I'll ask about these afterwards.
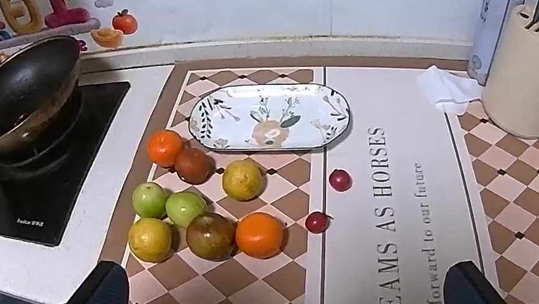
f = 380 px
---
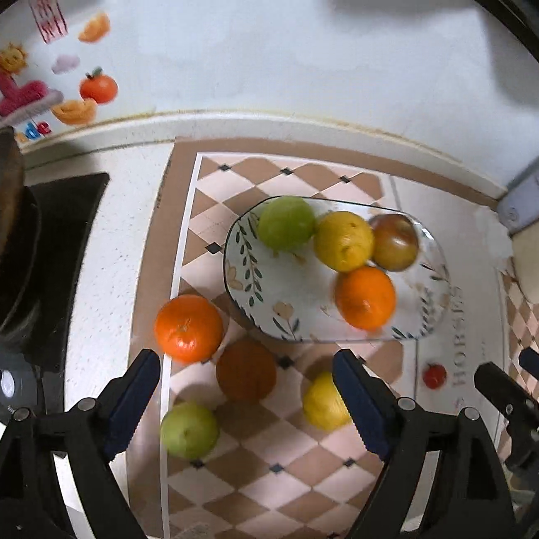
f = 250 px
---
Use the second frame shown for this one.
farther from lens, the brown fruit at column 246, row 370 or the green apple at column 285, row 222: green apple
